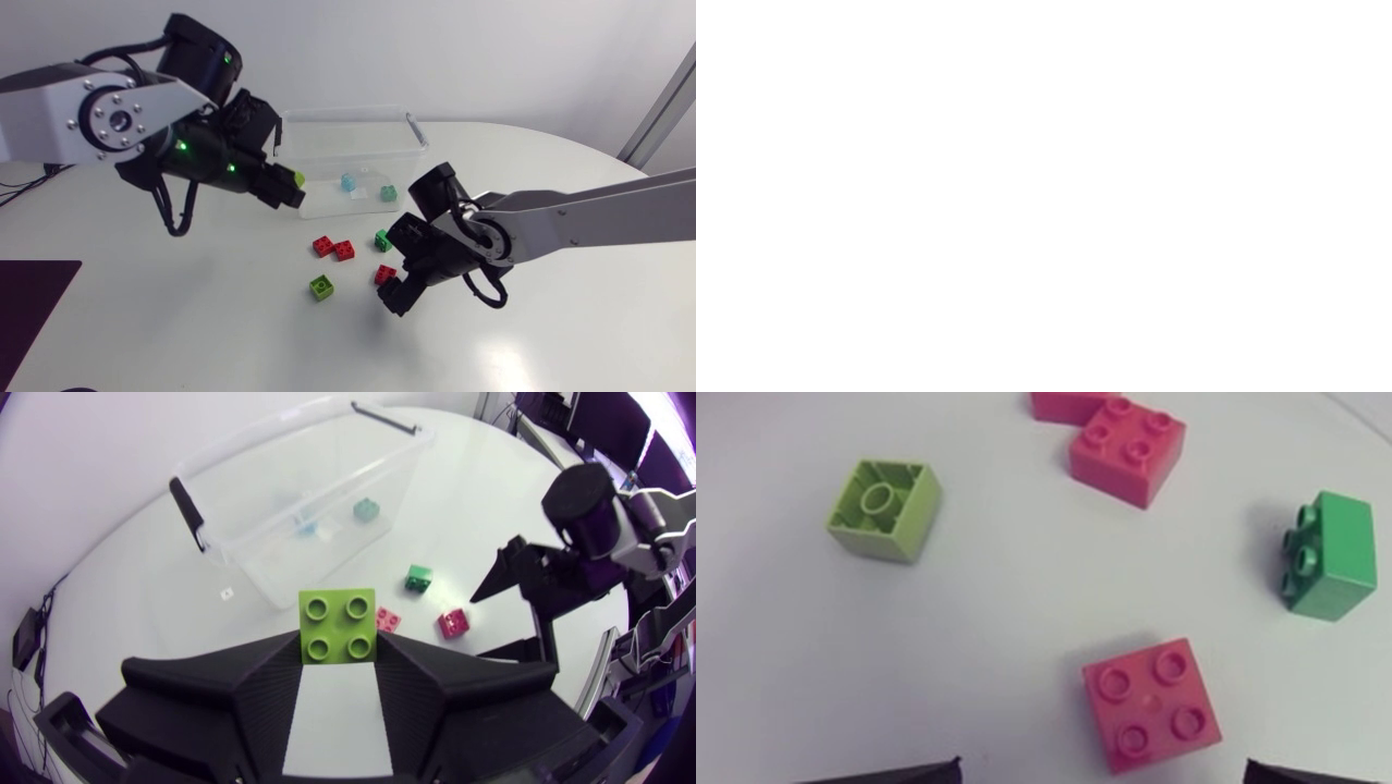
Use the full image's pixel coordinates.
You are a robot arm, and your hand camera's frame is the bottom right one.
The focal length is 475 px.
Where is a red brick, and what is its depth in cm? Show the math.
Location: (1149, 708)
Edge pixels: (1094, 723), (1203, 688)
Size in pixels = sqrt((1203 - 1094)^2 + (723 - 688)^2) = 114 px
Real size: about 3.2 cm
Depth = focal length * real size / size in pixels = 475 * 3.2 / 114 = 13.3 cm
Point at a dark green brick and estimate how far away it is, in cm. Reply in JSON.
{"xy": [1332, 555], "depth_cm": 12.8}
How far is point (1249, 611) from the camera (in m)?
0.156
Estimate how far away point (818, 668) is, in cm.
15.2
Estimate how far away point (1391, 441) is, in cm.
18.0
